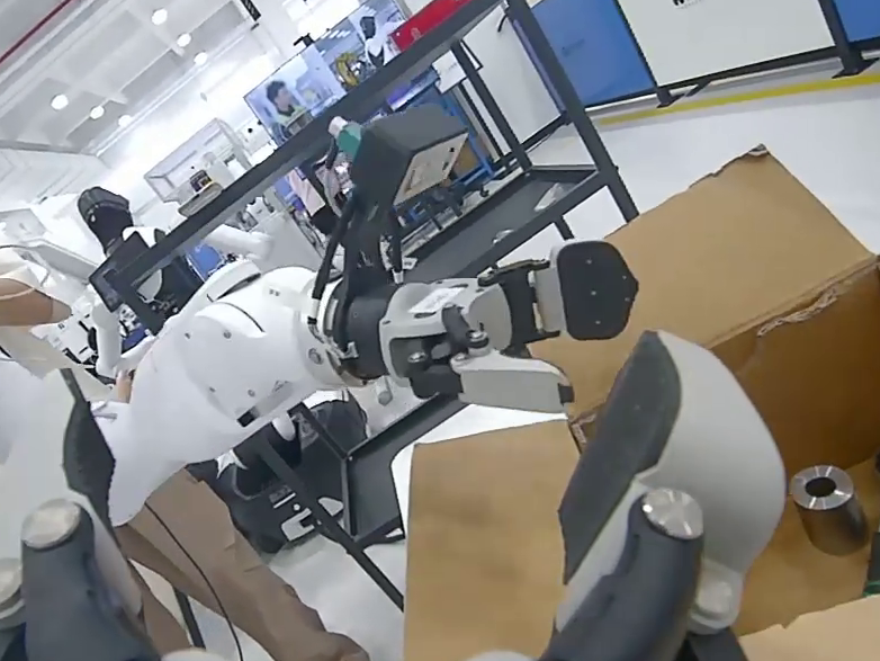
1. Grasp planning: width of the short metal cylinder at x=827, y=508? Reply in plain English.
I'd put it at 38mm.
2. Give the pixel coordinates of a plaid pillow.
I can't see the plaid pillow here.
